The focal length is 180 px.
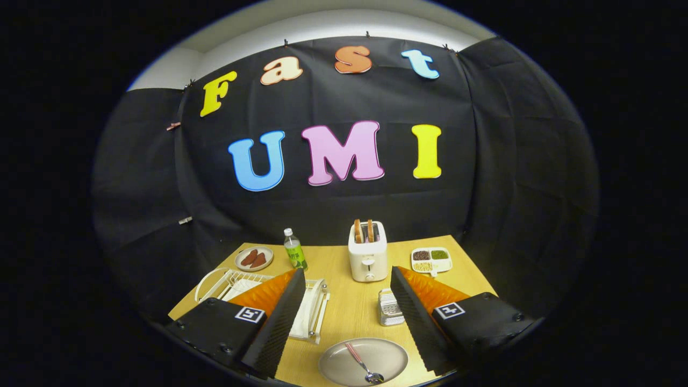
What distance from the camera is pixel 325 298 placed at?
1.584 ft

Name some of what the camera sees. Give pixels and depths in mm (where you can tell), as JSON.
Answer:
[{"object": "white toaster", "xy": [367, 257], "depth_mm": 502}, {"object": "green-labelled bottle", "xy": [295, 250], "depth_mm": 597}, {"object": "wooden table", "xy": [344, 311], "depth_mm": 427}, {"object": "divided snack tray", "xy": [431, 260], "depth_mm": 583}, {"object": "white wire dish rack", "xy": [314, 311]}, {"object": "round grey plate", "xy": [366, 357]}]

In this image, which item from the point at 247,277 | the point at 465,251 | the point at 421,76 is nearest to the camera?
the point at 247,277

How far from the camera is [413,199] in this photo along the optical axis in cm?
83.2

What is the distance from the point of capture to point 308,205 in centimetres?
84.1

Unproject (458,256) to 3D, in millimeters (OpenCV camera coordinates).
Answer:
(437, 256, 571)

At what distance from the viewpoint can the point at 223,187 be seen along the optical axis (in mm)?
814

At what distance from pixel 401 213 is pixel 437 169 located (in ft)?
1.029

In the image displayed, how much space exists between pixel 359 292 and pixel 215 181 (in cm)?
98.0

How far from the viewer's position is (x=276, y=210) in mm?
853

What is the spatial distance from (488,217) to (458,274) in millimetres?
476

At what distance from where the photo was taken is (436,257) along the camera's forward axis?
23.23 inches

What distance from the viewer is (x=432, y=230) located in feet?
2.914

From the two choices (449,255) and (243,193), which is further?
(243,193)

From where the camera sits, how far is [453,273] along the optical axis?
0.492m

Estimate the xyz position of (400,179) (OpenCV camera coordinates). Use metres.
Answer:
(0.241, -0.114, 0.801)

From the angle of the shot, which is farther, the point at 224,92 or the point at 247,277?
the point at 224,92

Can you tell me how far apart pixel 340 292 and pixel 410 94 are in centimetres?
99.9
